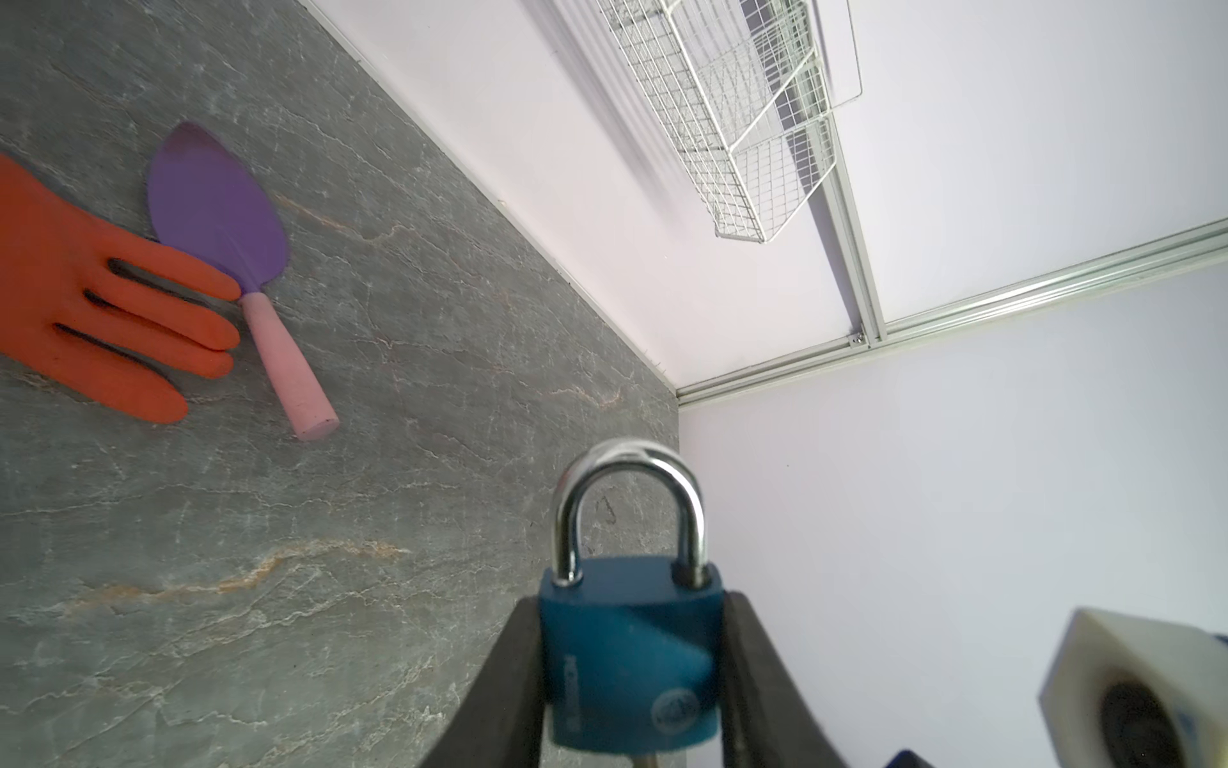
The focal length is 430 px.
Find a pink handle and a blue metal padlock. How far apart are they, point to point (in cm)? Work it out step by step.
Pink handle: at (304, 401), depth ~ 28.9 cm
Blue metal padlock: at (633, 614), depth ~ 8.3 cm
Offset in the image plane ~ 21.7 cm
Depth offset = 28.9 - 8.3 = 20.6 cm
Distance = sqrt(offset in the image plane**2 + depth offset**2) = sqrt(21.7**2 + 20.6**2) = 29.9 cm
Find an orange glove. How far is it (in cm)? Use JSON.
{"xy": [189, 340], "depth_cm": 26.4}
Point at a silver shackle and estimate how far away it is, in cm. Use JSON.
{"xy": [620, 454], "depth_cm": 8.7}
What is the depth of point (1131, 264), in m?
0.613
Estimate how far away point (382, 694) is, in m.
0.314
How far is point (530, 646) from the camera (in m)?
0.078
